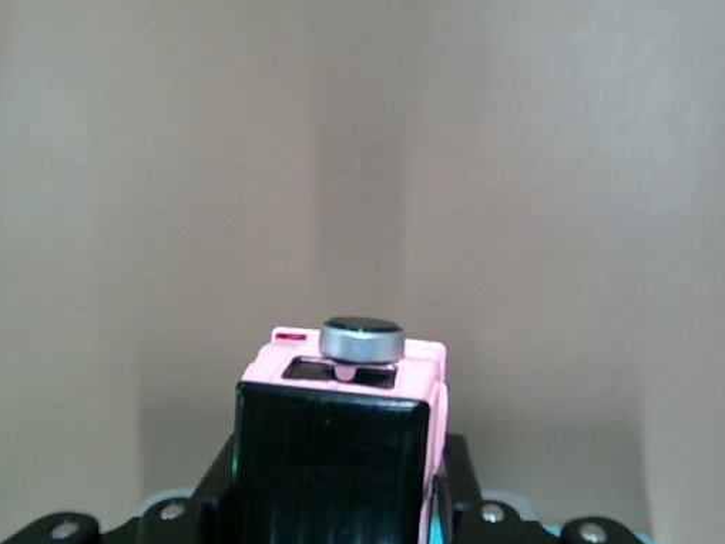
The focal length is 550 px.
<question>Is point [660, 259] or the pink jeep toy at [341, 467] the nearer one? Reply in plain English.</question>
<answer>Checking point [660, 259] against the pink jeep toy at [341, 467], the one with less depth is the pink jeep toy at [341, 467].</answer>
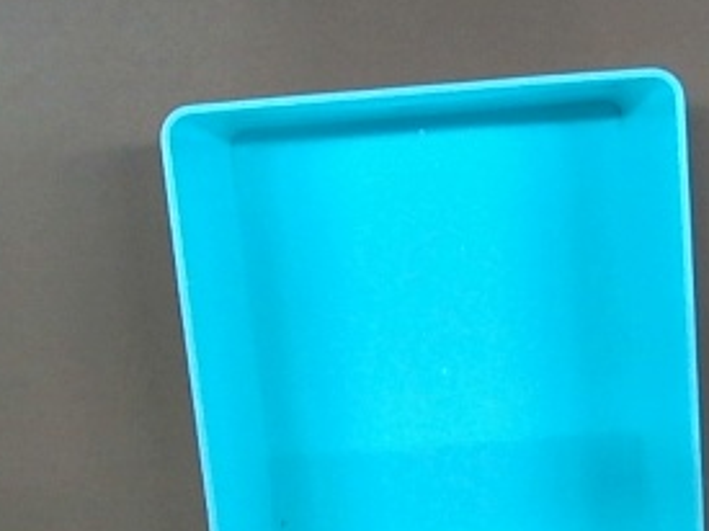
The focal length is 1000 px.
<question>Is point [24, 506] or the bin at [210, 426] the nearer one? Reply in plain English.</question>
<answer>Checking point [24, 506] against the bin at [210, 426], the one with less depth is the bin at [210, 426].</answer>
